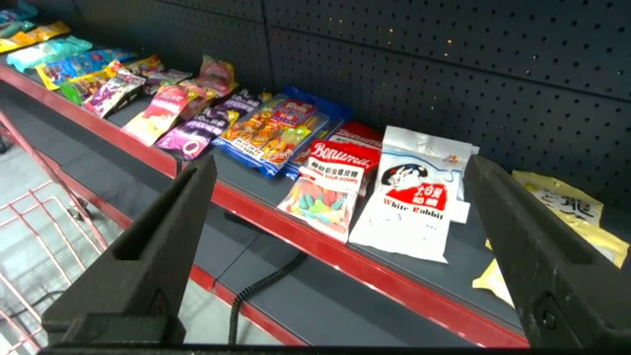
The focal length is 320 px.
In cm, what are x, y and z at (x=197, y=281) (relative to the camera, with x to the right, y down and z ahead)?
(-33.8, 29.7, 92.5)

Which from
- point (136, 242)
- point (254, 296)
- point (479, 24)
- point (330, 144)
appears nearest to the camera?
point (136, 242)

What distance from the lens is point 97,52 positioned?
3.025ft

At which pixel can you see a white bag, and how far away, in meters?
(414, 192), 0.479 meters

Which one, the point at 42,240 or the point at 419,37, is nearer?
the point at 419,37

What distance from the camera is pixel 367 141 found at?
61.1cm

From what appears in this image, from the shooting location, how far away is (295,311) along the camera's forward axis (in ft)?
2.631

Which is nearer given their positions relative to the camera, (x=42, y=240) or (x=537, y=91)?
(x=537, y=91)

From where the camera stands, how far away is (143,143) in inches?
25.69

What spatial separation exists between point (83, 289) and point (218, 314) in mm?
922

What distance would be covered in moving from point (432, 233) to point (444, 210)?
1.50 inches

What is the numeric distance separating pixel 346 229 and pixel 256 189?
17.1 cm

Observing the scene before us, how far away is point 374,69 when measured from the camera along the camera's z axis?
600mm

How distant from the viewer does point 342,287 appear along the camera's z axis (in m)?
0.834

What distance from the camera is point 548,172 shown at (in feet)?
1.774

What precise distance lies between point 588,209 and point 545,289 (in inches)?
21.43

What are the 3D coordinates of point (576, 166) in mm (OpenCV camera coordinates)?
(410, -19, 511)

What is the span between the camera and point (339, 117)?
26.11 inches
